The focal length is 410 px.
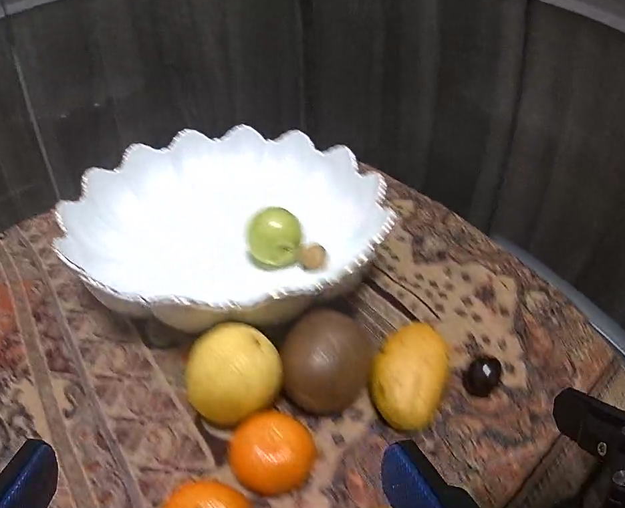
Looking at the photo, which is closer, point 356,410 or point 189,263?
point 356,410

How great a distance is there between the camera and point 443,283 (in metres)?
0.355

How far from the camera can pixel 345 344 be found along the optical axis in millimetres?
240

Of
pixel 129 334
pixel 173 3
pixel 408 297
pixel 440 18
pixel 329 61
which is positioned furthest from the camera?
pixel 329 61

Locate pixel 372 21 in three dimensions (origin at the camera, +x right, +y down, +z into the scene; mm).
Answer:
(102, -333, 519)

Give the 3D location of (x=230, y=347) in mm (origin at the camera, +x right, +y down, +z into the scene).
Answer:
(-44, 51, 215)

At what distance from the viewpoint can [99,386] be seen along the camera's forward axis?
0.245 metres

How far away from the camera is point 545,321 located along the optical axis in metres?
0.324

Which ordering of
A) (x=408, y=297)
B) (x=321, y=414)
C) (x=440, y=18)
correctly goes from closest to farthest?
1. (x=321, y=414)
2. (x=408, y=297)
3. (x=440, y=18)

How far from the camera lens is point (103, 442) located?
0.690 feet

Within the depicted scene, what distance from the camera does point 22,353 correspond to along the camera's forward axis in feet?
0.847

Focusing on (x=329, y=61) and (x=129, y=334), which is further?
(x=329, y=61)

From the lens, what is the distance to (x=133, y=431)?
22.0 cm

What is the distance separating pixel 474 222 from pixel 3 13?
656 mm

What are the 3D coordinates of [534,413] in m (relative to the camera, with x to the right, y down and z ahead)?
(0.166, 0.102, 0.250)

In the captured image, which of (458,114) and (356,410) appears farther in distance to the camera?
(458,114)

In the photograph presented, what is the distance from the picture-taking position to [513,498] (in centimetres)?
19.9

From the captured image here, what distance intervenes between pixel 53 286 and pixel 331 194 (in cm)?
28.0

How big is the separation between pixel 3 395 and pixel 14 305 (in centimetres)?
10.6

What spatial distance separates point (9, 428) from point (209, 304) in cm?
16.8

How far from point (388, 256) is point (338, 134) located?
1.195 ft

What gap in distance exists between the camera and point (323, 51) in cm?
62.0

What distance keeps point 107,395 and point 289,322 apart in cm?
13.6
